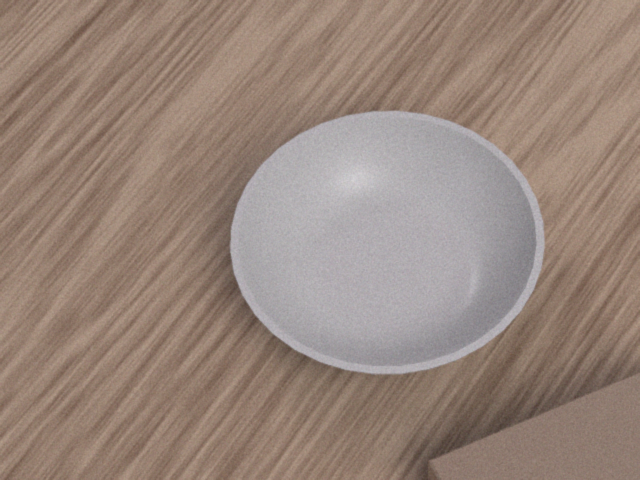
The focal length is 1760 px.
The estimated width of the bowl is 12 cm.
